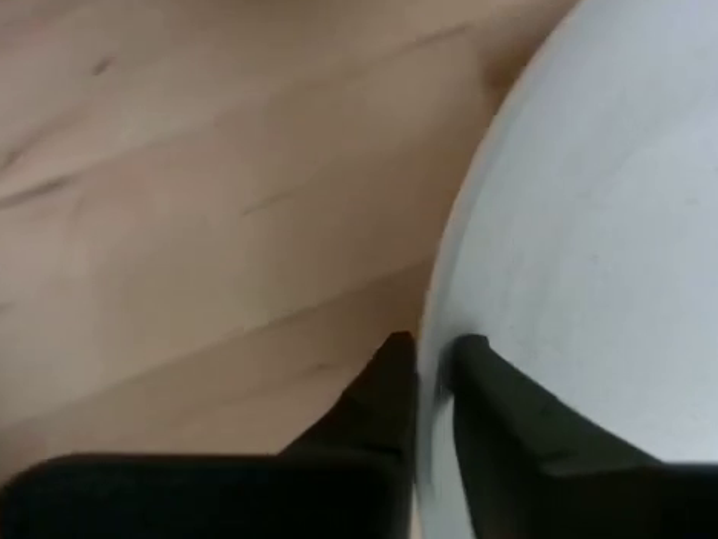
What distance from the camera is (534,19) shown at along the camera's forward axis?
4.10 inches

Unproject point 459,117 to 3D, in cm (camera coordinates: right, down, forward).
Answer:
(2.2, -3.3, 10.7)

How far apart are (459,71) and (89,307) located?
0.095 metres

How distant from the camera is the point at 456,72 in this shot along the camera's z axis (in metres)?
0.105

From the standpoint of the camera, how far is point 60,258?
107mm

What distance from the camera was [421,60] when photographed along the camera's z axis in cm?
10.4

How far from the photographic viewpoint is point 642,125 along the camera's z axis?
104 mm

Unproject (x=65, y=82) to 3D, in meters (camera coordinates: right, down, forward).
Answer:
(-0.059, -0.037, 0.100)

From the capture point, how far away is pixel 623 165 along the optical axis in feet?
0.348

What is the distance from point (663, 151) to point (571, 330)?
0.145 feet

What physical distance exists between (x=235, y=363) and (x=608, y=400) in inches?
3.49

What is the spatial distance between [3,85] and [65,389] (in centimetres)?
6.6

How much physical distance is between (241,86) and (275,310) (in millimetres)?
48

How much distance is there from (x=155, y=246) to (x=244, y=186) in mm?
23

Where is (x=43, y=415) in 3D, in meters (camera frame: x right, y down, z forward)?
(-0.073, 0.034, 0.115)

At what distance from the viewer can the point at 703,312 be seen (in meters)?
0.116

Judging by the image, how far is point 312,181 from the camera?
0.108 m

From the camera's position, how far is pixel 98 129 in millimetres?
102
